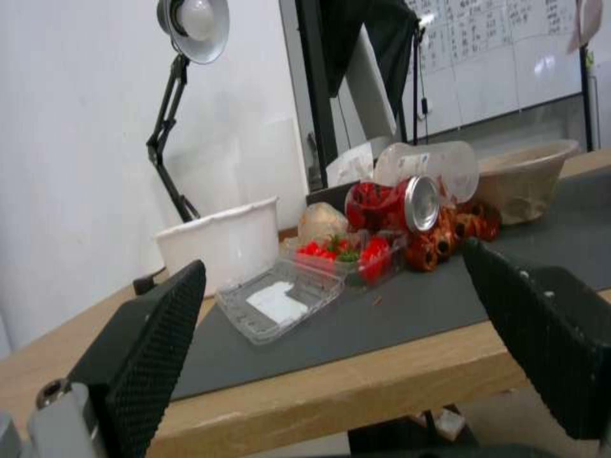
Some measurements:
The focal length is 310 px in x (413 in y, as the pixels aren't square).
If I'm looking through this camera, how far away is point (542, 427)? In cm, please. Reply in plain English.
Maybe 114.8 centimeters.
dist point (357, 343) to point (368, 209)? In cm, please. Reply in plain English.
Approximately 16.9 centimeters.
From the camera's point of view, how much farther is point (548, 97) than point (368, 209)? In cm, please. Reply in plain English.
213.3 centimeters.
Of point (26, 58) and point (382, 358), which has the smaller depth? Reply in plain English.
Point (382, 358) sits closer.
What depth would a depth sensor at the camera report for point (357, 343)? In cm, please. Reply in plain English.
The camera is 26.0 centimeters from point (357, 343).
For the log: distance between point (548, 97) and point (542, 427)? In cm, please. Reply in plain English.
It's about 225.5 centimeters.
How far is point (400, 387) from where the picture was taken? In cm, please. Reply in plain English.
About 20.8 centimeters from the camera.
